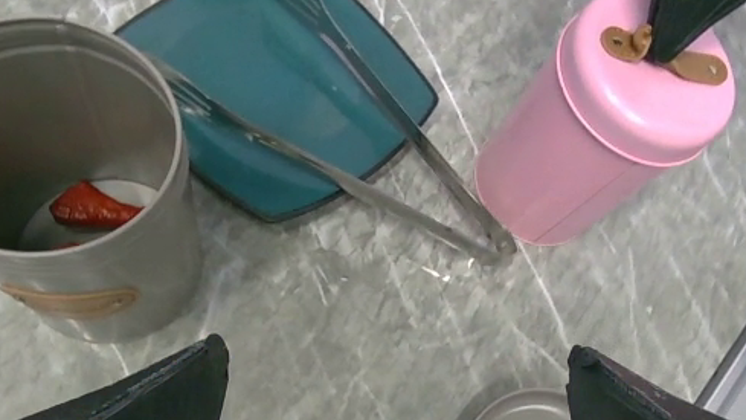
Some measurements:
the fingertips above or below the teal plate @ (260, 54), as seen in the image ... below
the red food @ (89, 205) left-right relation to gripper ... left
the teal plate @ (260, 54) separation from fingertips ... 35 cm
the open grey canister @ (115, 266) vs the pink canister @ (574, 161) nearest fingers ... the open grey canister
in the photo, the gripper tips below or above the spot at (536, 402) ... above
